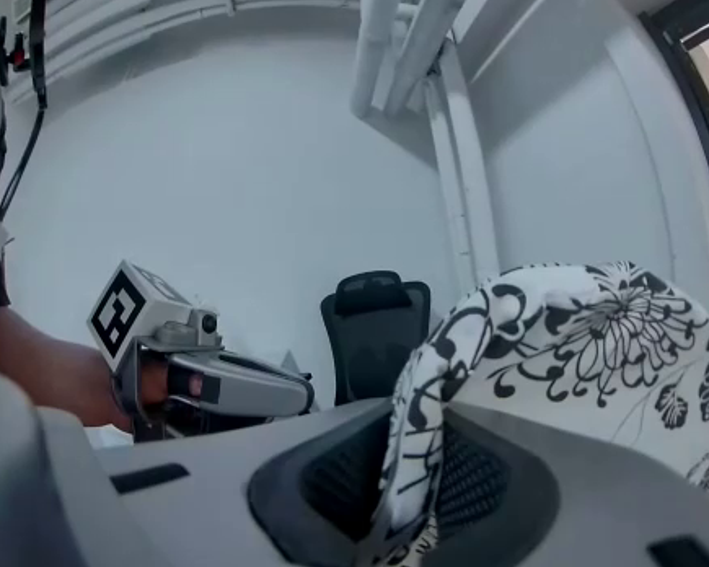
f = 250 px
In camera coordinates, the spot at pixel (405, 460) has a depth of 2.7 in.
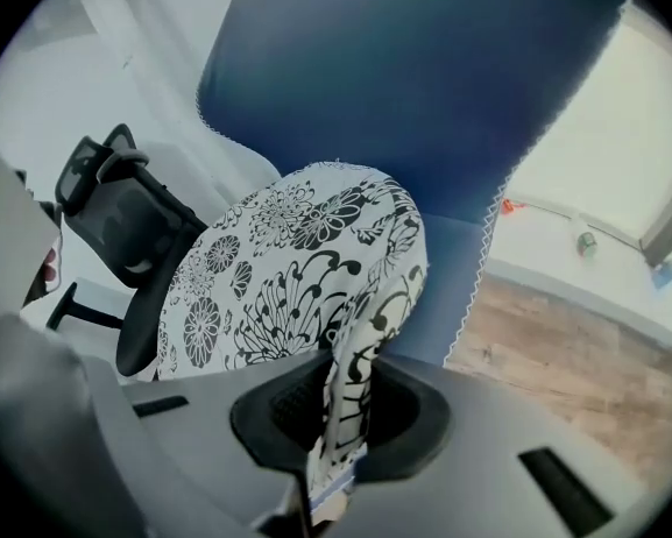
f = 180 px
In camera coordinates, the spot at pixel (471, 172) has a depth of 4.5 in.
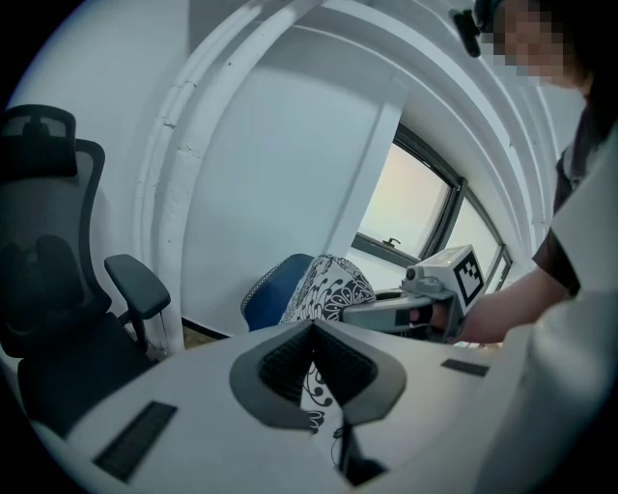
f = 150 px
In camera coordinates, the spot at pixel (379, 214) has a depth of 37.1 in.
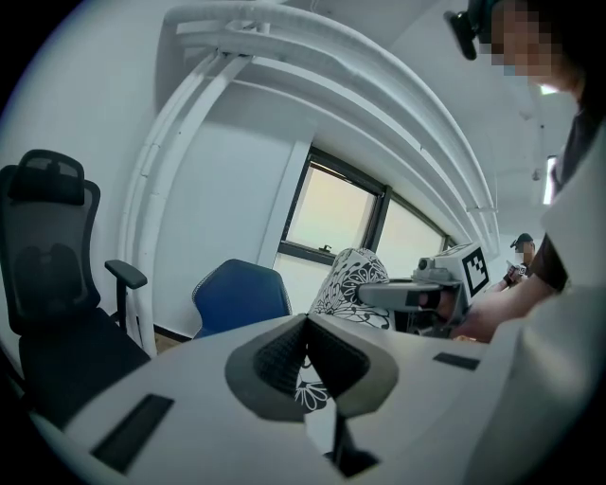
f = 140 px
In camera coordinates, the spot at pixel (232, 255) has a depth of 29.8 in.
